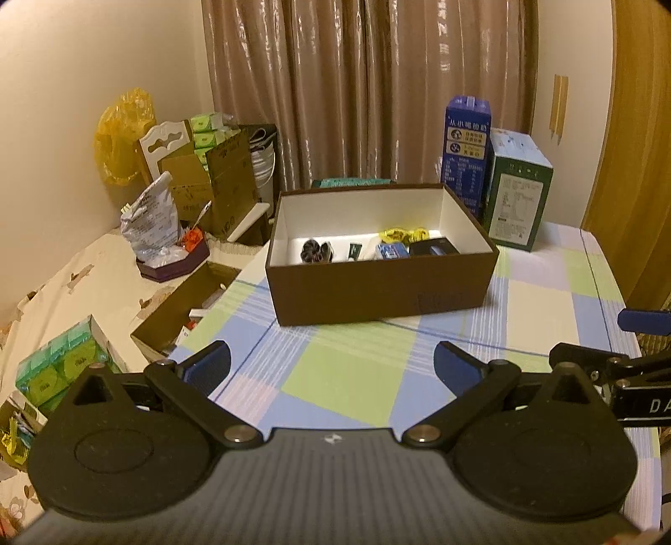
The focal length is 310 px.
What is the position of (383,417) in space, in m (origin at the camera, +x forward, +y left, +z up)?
(0.344, -0.061, -0.181)

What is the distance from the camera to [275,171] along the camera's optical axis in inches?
68.41

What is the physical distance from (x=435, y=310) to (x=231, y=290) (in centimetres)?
35.3

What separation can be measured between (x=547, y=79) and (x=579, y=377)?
1354 mm

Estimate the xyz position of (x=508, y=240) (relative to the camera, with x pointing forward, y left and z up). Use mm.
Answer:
(588, -371, 56)

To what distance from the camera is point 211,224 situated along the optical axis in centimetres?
122.5

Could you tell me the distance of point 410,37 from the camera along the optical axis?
113.4 cm

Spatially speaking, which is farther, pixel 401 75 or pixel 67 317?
pixel 401 75

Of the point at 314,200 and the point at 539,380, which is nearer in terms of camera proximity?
the point at 539,380

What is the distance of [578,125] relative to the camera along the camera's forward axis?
0.633m

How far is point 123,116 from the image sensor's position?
42.74 inches

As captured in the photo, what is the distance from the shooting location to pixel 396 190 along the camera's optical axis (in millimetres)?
594

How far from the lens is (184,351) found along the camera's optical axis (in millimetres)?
430

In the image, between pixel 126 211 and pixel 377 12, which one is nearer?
pixel 126 211

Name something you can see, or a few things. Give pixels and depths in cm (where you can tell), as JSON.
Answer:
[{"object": "dark scrunchie", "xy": [315, 250], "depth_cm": 57.6}, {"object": "brown cardboard box", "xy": [378, 289], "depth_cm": 43.2}, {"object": "open cardboard box", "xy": [185, 306], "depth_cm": 80.0}, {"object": "black box", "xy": [434, 247]}, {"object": "tall blue carton", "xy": [466, 157], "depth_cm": 53.5}, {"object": "checked tablecloth", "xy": [344, 377], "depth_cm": 39.6}]

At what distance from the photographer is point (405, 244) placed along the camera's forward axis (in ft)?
1.974

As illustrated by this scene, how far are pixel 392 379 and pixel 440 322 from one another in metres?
0.129

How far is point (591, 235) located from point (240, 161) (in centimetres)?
137.2
